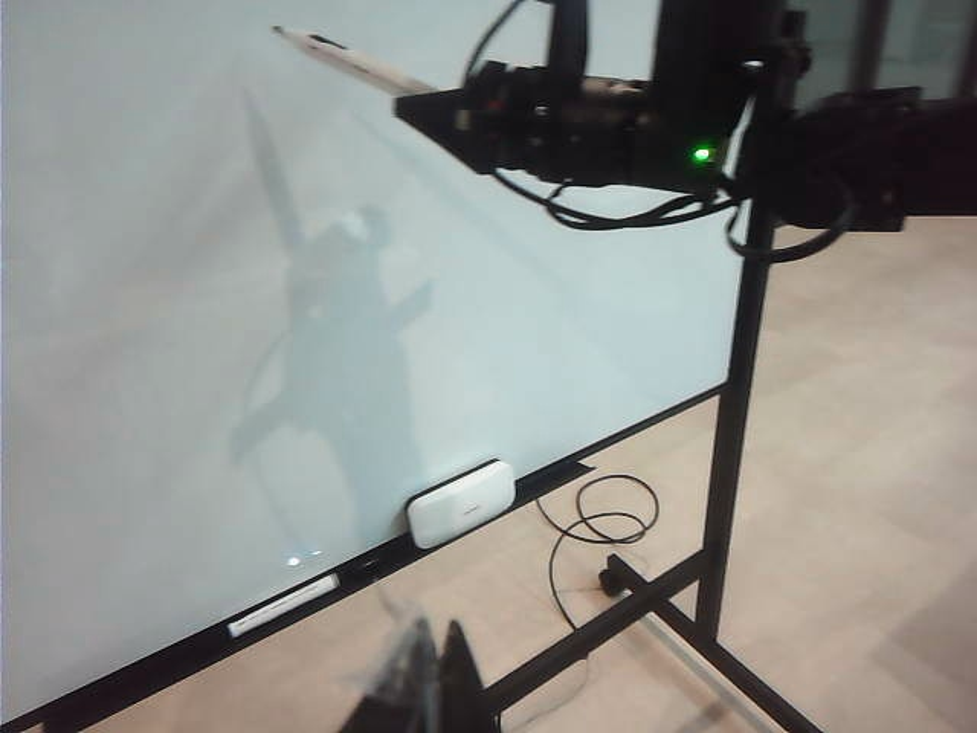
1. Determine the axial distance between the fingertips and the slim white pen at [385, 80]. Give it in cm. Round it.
Roughly 41 cm.
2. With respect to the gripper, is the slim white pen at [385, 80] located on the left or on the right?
Left.
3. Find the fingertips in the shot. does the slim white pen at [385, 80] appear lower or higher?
Higher.
